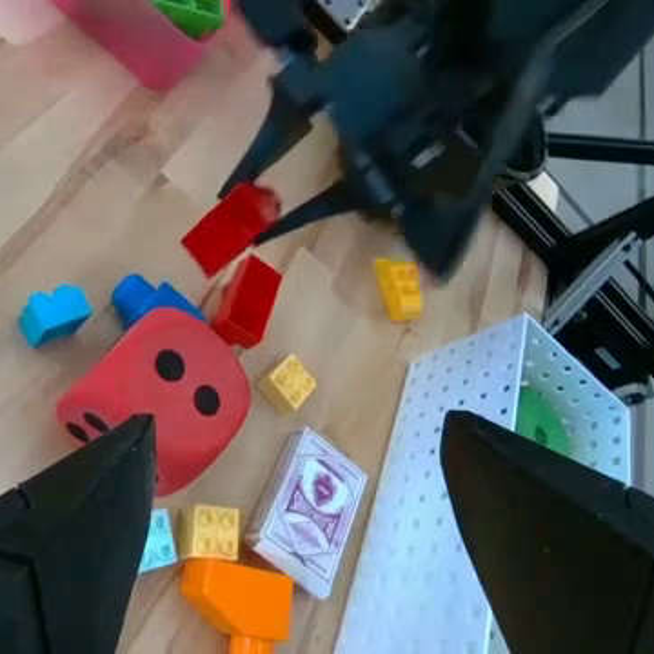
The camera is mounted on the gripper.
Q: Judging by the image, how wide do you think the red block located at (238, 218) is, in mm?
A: 30 mm
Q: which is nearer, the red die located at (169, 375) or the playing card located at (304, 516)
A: the red die
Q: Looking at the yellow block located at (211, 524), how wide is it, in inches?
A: 1.4 in
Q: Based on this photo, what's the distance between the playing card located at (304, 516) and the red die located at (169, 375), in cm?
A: 15.8 cm
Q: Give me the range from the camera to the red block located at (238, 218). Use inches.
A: 13.8 in
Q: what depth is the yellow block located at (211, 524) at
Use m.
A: 0.359 m
